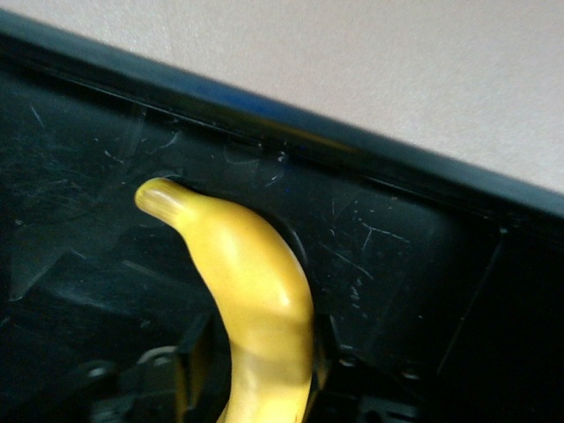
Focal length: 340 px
Where along the depth axis is the banana seen at (x=256, y=292), counting from the camera?
=> Close to 130 mm.
How far is the spot at pixel (x=361, y=81) from where the picture was taken?
=> Around 150 mm.
which one is more distant the spot at pixel (x=150, y=393) or the spot at pixel (x=552, y=85)
=> Looks like the spot at pixel (x=552, y=85).
I'm checking: the spot at pixel (x=21, y=110) further than 100 mm from the camera?
=> yes
Tell me the distance between the camera and the spot at pixel (x=479, y=212).
=> The camera is 154 mm from the spot at pixel (x=479, y=212).
how far the banana seen at (x=256, y=292) from the spot at pixel (x=552, y=85)
=> About 153 mm apart.
Let me check the distance from the spot at pixel (x=479, y=212) to the spot at pixel (x=361, y=81).
=> I'd say 80 mm.
